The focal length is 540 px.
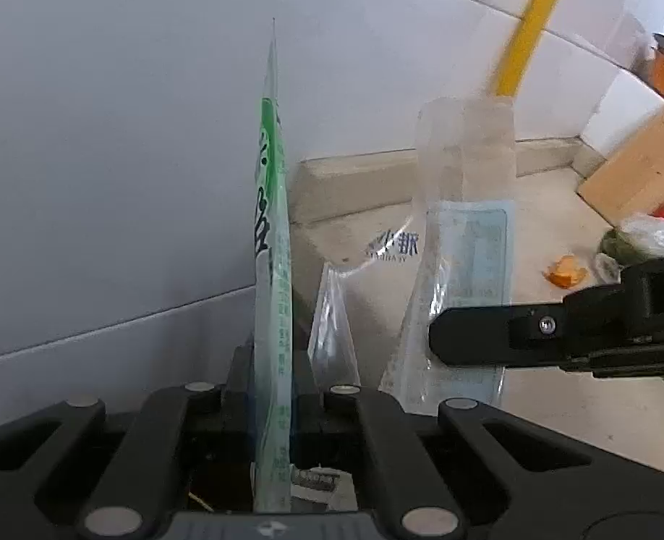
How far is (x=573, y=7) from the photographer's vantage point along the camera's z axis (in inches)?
16.85

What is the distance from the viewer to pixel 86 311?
29.2 centimetres

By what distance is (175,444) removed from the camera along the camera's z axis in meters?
0.080

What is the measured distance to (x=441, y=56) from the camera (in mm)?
347

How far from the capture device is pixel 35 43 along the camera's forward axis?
0.166m

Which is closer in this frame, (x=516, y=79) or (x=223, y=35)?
(x=223, y=35)

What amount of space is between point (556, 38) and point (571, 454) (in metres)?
0.481

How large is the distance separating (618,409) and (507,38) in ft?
0.965

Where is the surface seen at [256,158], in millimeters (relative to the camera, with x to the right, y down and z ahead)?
(-42, -63, 299)

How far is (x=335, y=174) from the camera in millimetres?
337

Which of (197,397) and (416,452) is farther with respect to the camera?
(197,397)

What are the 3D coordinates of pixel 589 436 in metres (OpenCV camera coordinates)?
(0.169, 0.109, 0.312)

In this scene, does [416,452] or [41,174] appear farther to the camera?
[41,174]

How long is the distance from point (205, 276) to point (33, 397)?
143 mm

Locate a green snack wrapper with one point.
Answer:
[273,255]

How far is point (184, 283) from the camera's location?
13.24 inches

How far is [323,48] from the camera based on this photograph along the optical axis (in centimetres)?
27.0

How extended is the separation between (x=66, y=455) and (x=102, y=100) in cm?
17.9
